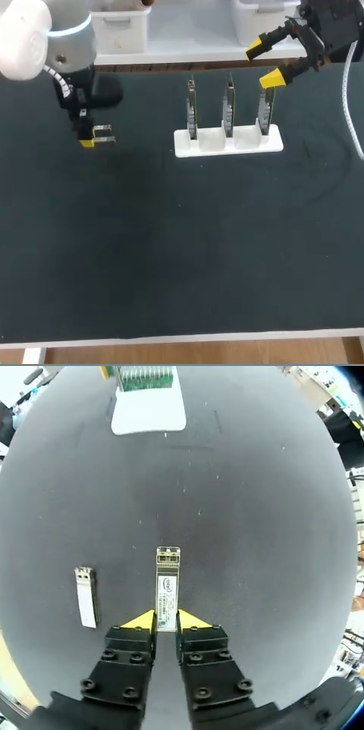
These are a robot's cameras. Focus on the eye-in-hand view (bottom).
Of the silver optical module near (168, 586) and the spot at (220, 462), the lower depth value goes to the silver optical module near (168, 586).
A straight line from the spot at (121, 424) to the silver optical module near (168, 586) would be 6.8 inches long.
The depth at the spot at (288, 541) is 5.8 inches.
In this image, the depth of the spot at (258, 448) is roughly 5.7 inches.
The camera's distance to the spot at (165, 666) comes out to 5.1 inches.
